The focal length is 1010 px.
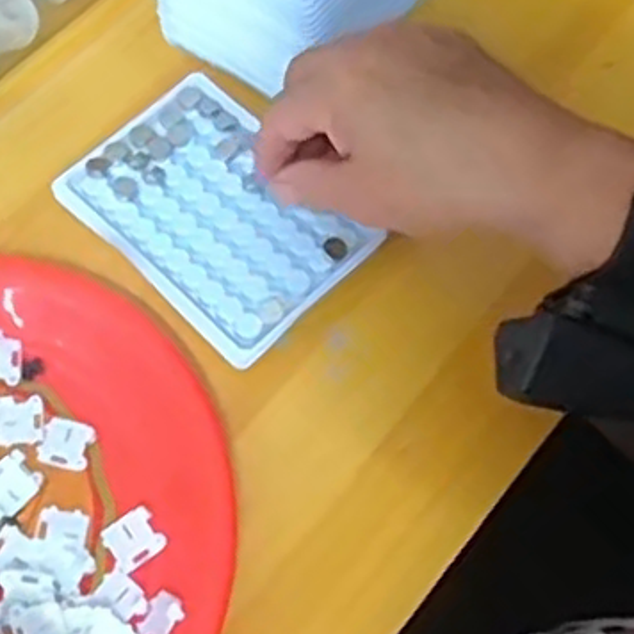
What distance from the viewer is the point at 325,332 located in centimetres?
45.7

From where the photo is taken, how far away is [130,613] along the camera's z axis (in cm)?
39.9

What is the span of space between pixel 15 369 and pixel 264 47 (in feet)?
0.62

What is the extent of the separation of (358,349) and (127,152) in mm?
147

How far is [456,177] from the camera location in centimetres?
36.2

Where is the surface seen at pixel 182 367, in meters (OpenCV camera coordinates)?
(-0.057, 0.021, 0.429)

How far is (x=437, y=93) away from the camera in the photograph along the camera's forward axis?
0.36m

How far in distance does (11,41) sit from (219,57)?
0.11 m

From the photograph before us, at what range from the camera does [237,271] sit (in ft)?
1.50

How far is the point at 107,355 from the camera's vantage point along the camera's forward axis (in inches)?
17.09

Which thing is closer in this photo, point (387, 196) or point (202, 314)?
point (387, 196)

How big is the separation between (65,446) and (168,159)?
144 mm

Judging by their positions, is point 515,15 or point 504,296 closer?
point 504,296

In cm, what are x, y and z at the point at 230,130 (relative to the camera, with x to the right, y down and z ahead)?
(-4.2, -9.1, 48.4)

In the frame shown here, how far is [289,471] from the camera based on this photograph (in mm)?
435

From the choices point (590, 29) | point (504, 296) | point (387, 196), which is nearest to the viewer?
point (387, 196)

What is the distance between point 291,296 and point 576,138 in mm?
147

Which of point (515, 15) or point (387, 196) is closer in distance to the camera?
point (387, 196)

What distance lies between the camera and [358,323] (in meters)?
0.45

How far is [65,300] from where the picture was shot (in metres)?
0.44

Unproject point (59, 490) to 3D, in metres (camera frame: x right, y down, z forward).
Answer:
(-0.107, 0.072, 0.419)

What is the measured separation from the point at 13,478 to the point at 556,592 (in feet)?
1.03

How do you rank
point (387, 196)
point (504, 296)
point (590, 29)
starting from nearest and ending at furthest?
point (387, 196)
point (504, 296)
point (590, 29)
